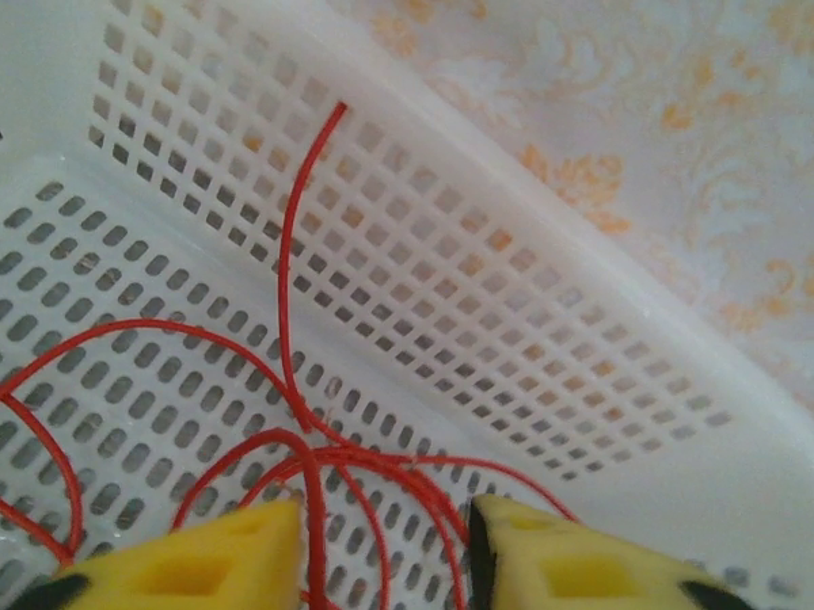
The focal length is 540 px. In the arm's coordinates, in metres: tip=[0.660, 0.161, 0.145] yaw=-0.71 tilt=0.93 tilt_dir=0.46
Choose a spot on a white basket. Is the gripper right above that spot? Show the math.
White basket: at (128, 136)
Spot straight below the gripper: (235, 532)
Offset right in the picture ≈ -0.058 m
Offset up in the picture ≈ 0.136 m
Picture right, in the arm's axes = (cos(yaw), sin(yaw)) = (cos(-0.71), sin(-0.71)) = (0.758, -0.652)
Picture up, in the arm's axes = (-sin(yaw), cos(yaw)) = (0.652, 0.758)
Move = offset right * picture right + offset up * picture up = -0.058 * (0.758, -0.652) + 0.136 * (0.652, 0.758) = (0.045, 0.141) m
Goal = tip + move = (0.660, 0.161) + (0.045, 0.141) = (0.705, 0.302) m
Length of the move = sqrt(0.045^2 + 0.141^2) = 0.148 m
Lined up (within 0.02 m)? 0.148 >= 0.02, so no
